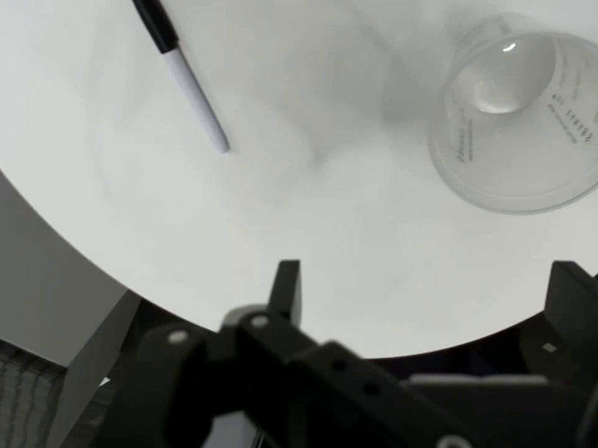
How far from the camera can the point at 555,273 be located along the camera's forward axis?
14.7cm

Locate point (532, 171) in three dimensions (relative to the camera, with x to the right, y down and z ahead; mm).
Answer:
(138, -31, 260)

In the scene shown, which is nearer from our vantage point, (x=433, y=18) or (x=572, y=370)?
(x=433, y=18)

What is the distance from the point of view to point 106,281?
130.0 centimetres

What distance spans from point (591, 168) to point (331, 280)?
27.3 centimetres

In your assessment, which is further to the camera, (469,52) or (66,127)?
(66,127)

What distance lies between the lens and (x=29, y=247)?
125.1 cm

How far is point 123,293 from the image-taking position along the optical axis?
131.4cm

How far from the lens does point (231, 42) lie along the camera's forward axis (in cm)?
34.1

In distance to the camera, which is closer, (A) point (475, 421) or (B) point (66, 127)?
(A) point (475, 421)

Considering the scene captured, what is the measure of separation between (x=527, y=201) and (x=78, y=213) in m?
0.429

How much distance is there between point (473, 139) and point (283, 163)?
0.535 feet

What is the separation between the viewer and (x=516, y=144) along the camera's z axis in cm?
31.1

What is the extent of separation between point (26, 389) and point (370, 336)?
1.039 meters

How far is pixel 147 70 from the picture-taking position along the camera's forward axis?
0.372 m

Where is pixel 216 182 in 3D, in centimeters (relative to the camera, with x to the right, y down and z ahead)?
(-7.4, -3.8, 42.2)

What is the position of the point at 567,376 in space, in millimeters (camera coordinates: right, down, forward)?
(1043, 595, 1699)

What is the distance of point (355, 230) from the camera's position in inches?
16.32

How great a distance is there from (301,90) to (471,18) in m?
0.129

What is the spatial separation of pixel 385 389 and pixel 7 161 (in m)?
0.496

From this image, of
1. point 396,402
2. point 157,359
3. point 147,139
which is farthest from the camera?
point 147,139

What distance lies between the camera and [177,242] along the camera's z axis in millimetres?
483

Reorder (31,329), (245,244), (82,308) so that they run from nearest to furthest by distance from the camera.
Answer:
1. (245,244)
2. (31,329)
3. (82,308)
